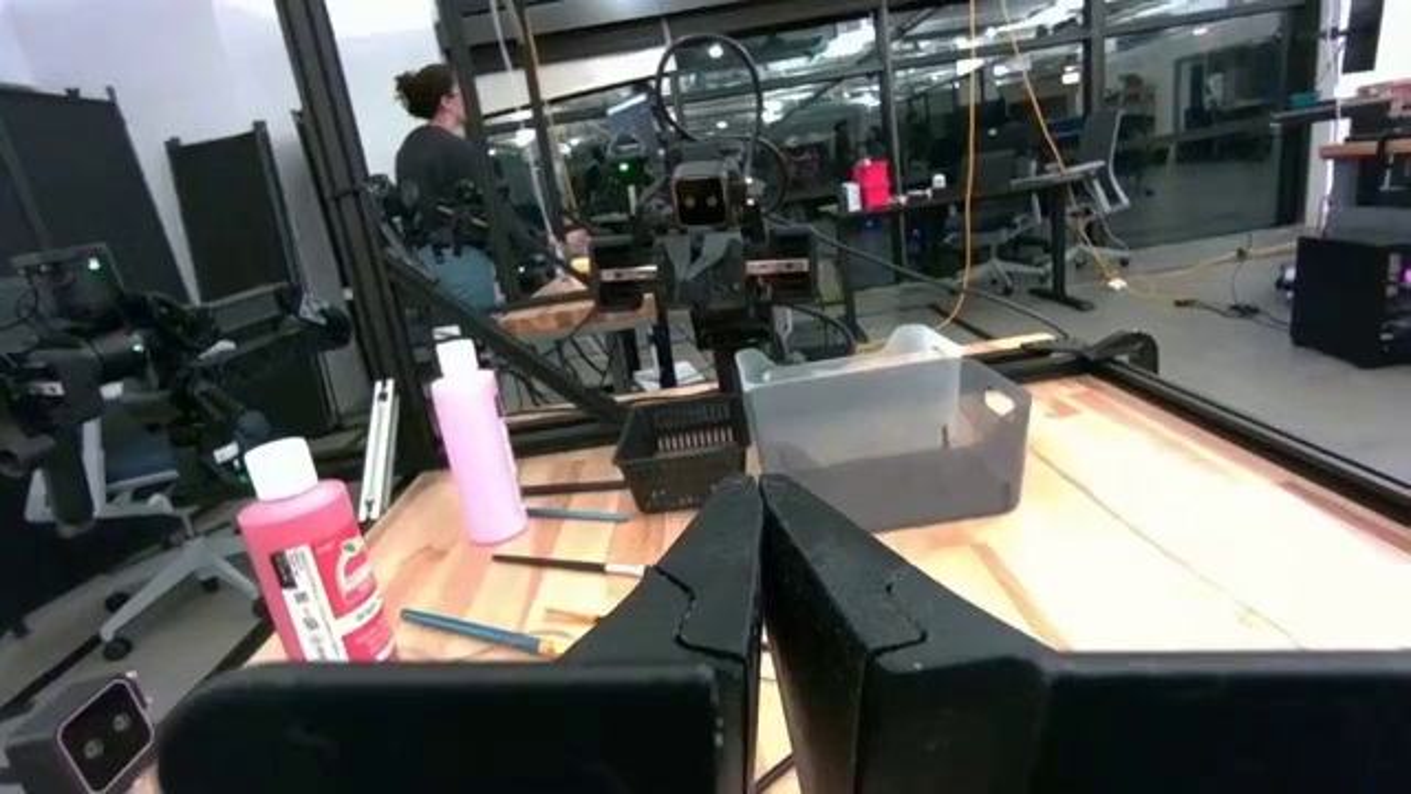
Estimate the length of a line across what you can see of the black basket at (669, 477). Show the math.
Actual size ≈ 11.0 cm
Edges: (614, 462), (745, 446)
Size in the image = √((745 - 614)² + (462 - 446)²) = 132 px
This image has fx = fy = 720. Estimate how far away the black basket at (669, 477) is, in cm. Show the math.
Depth = focal length × actual size / size in the image = 720 × 11.0 / 132 = 60.0 cm
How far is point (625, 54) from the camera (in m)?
4.432
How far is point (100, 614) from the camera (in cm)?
242.8
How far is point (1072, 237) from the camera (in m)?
4.645
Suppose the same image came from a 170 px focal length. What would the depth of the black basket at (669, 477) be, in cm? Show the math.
Depth = focal length × actual size / size in the image = 170 × 11.0 / 132 = 14.2 cm
